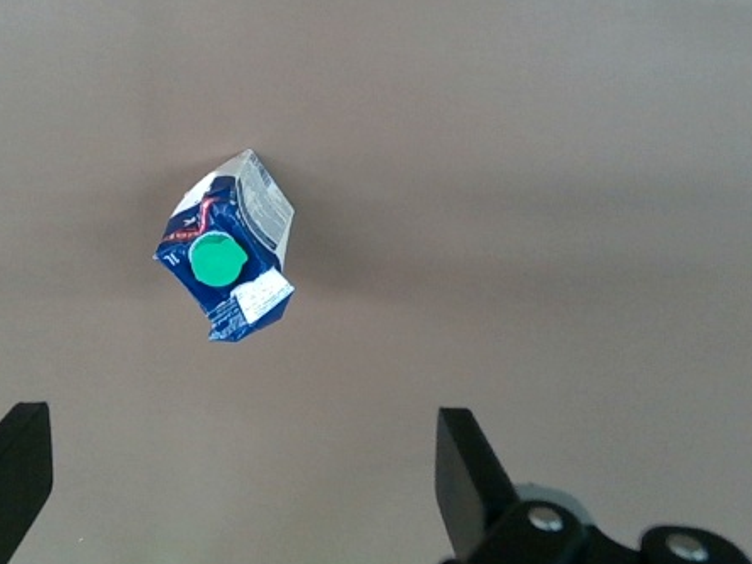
Operator: Tell me the along-axis distance from the gripper's tips to the green cap. Report lengths in centimetres. Round it.
Robot: 24 cm
Operator: lateral delta fingertips to the green cap
Report lengths in centimetres. Round it.
Robot: left by 3 cm
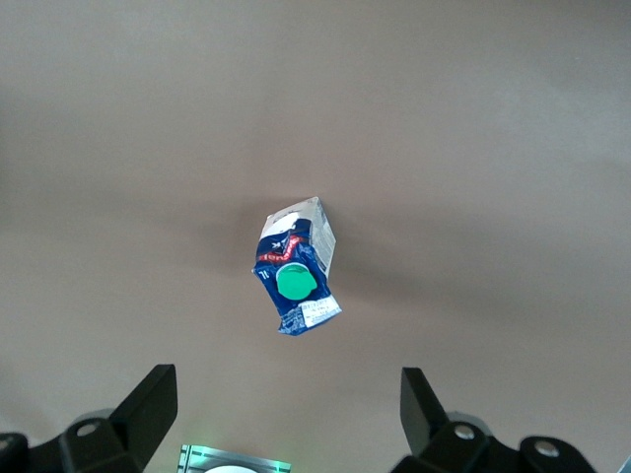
Operator: Tell me the along-axis distance from the gripper's tips to the green cap. Report lengths in centimetres. Round it.
Robot: 18 cm
